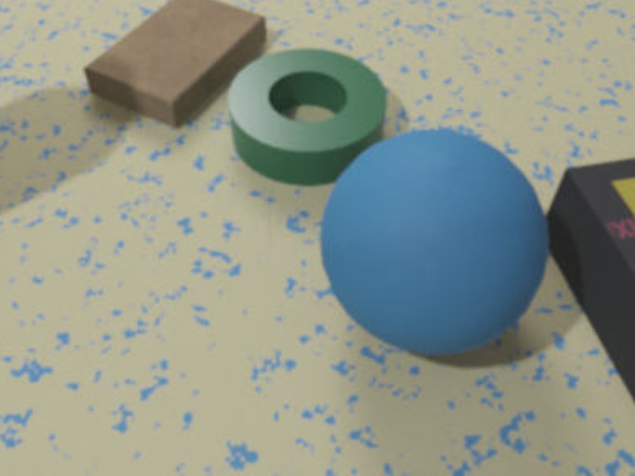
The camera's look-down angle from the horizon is 52°.
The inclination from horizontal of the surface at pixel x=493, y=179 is 23°.
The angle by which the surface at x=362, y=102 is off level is 0°.
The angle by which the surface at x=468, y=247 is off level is 39°.
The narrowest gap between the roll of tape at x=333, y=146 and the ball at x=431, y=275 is 2.8 cm.
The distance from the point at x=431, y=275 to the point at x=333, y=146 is 9.1 cm.
